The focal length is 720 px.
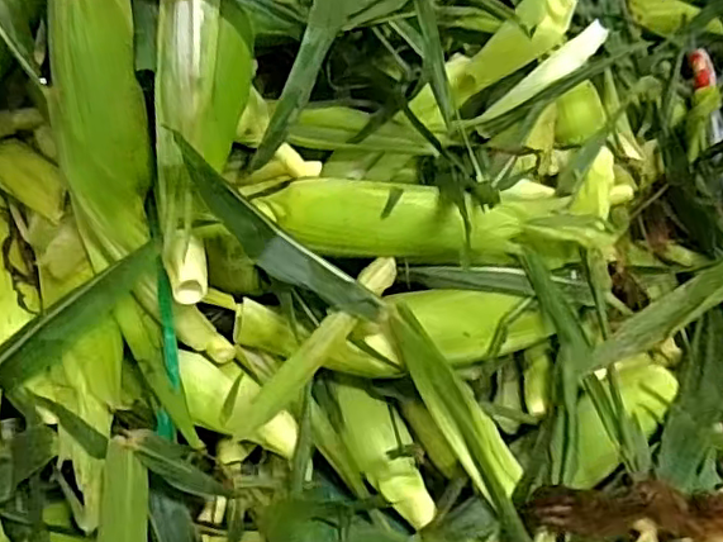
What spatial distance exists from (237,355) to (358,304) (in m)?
0.104

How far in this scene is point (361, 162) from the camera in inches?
24.24

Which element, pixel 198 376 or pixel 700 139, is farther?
pixel 700 139

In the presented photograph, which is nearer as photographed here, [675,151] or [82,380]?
[82,380]

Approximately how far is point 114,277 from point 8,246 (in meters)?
0.116

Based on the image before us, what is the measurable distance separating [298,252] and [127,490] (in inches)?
7.70

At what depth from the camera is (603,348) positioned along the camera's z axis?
583 mm

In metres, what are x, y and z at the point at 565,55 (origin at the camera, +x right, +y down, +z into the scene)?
(0.191, -0.207, 0.711)

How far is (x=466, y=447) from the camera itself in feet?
1.814

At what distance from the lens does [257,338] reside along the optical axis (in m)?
0.546

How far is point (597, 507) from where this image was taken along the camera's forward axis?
0.302 m

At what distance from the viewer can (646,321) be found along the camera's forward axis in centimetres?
56.5

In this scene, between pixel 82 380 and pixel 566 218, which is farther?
pixel 566 218

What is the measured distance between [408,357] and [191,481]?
0.180m

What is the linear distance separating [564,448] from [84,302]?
39.1cm

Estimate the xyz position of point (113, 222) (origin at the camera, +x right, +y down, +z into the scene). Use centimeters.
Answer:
(-16.4, -3.2, 45.7)

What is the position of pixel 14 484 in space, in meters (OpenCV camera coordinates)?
(-0.233, 0.144, 0.462)

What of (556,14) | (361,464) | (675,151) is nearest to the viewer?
(361,464)

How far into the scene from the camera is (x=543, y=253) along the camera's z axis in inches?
24.10

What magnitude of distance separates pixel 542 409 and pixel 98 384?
351 millimetres

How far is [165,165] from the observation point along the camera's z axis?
0.442 m

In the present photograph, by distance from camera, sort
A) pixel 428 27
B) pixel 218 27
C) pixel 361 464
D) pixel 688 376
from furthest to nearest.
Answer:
pixel 688 376 → pixel 361 464 → pixel 428 27 → pixel 218 27

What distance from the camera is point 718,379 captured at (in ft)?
2.158
